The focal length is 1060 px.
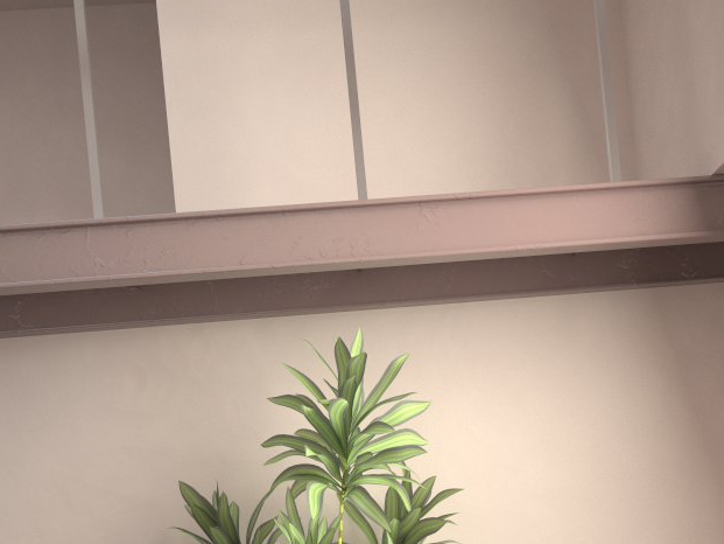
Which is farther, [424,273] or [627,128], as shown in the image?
[627,128]

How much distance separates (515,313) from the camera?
4.36 m

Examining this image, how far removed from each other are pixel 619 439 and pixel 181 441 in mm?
1770

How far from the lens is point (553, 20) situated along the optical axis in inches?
188

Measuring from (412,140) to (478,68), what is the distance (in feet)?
1.36

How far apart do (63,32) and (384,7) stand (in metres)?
2.54

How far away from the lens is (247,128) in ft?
15.2

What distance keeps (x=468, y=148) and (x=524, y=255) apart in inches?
39.6

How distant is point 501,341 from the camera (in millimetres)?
4334

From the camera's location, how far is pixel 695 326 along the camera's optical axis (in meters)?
4.36

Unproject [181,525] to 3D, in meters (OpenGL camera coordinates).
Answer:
(-0.72, -0.99, -4.13)

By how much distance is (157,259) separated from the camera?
366cm

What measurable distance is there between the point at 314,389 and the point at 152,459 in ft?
3.10

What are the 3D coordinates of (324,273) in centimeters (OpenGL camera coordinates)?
(-15, -1, -437)

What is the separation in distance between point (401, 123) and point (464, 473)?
1.48 m

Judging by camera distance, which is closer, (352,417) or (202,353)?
(352,417)

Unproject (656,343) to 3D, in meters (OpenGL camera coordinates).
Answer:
(1.21, -0.28, -4.34)

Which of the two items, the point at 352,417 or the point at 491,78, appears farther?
the point at 491,78

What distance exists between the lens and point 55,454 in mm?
4190

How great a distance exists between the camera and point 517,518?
4155 mm

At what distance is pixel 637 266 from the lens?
4406mm

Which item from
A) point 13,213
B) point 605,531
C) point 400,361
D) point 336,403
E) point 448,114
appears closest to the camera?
point 336,403

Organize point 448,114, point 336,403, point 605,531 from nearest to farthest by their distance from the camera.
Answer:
point 336,403
point 605,531
point 448,114
